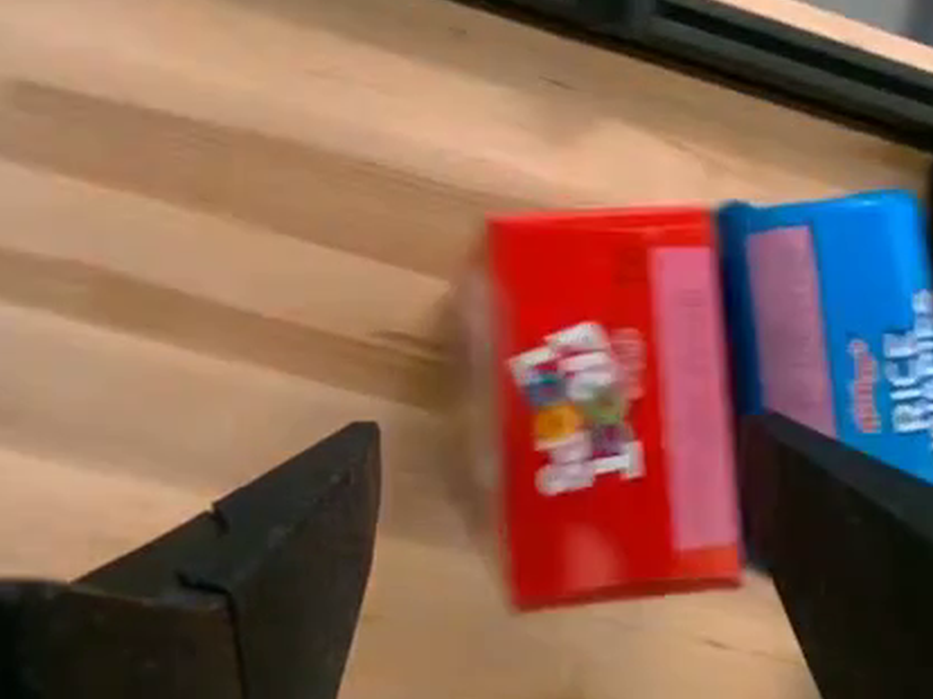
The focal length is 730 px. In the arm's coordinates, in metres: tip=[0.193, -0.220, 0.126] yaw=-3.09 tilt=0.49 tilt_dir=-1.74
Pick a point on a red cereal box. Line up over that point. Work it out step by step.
Red cereal box: pixel (618, 404)
Going straight down, the gripper lands at: (548, 435)
Offset right in the image ≈ 0.012 m
Offset up in the image ≈ 0.005 m
Image right, in the arm's axes = (cos(yaw), sin(yaw)) = (cos(-3.09), sin(-3.09)) = (-0.999, -0.052)
Image up, in the arm's axes = (-sin(yaw), cos(yaw)) = (0.052, -0.999)
Move = offset right × image right + offset up × image up = 0.012 × (-0.999, -0.052) + 0.005 × (0.052, -0.999) = (-0.012, -0.006) m
Goal = tip + move = (0.193, -0.220) + (-0.012, -0.006) = (0.181, -0.226) m
Distance to move = √((-0.012)² + (-0.006)²) = 0.013 m
Lined up to begin with (within 0.02 m)? 0.013 < 0.02, so yes
